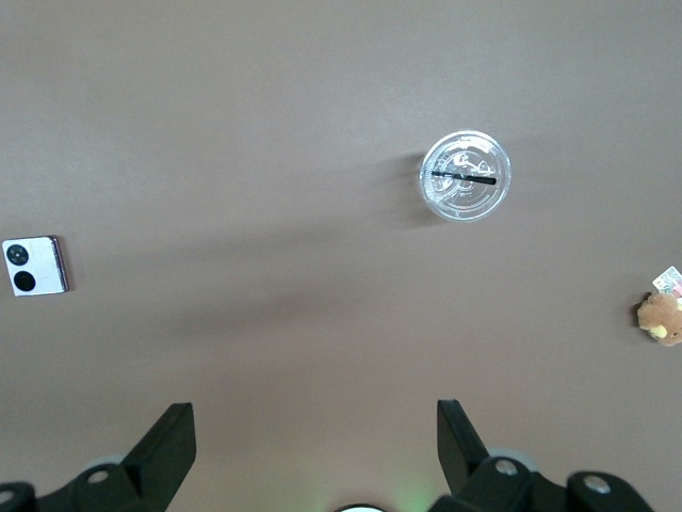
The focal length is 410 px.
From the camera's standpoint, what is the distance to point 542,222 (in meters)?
0.587

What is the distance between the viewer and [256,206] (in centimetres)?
59.1

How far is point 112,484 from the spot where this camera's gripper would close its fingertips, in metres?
0.079

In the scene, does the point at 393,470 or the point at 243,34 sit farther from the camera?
the point at 393,470

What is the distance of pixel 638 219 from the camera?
0.582m

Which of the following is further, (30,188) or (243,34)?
(30,188)

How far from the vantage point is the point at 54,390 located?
65.7 cm

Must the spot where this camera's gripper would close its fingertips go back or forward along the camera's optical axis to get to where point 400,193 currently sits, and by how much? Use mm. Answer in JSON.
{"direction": "forward", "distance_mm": 420}

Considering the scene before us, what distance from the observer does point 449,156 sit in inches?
17.40

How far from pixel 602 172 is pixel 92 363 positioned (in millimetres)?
814

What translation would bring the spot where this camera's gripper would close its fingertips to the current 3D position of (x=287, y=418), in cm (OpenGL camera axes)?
(-8.0, -19.8, -49.5)

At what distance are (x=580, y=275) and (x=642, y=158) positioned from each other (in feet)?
0.591

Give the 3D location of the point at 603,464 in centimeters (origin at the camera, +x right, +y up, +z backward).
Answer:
(42.2, -33.6, -66.3)

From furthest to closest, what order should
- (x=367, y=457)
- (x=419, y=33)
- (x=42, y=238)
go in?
(x=367, y=457) → (x=42, y=238) → (x=419, y=33)

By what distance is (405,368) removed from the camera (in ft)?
2.089

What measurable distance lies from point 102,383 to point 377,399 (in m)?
0.439

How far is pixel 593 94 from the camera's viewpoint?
0.550 metres

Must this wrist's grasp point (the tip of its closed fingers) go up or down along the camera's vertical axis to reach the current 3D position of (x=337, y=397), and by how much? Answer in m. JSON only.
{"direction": "down", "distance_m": 0.160}

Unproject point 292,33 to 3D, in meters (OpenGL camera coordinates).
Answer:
(-0.068, 0.297, -0.544)

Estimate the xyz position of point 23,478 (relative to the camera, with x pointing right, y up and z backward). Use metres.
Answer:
(-0.539, -0.372, -0.691)

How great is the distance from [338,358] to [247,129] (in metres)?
0.362

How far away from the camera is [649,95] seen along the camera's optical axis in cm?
54.9

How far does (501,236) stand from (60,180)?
64.1 centimetres

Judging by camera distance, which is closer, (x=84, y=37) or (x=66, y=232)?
(x=84, y=37)

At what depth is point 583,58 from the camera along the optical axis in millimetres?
542

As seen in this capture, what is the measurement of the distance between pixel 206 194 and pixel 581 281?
560 mm

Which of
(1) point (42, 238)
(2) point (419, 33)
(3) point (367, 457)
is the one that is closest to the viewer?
(2) point (419, 33)
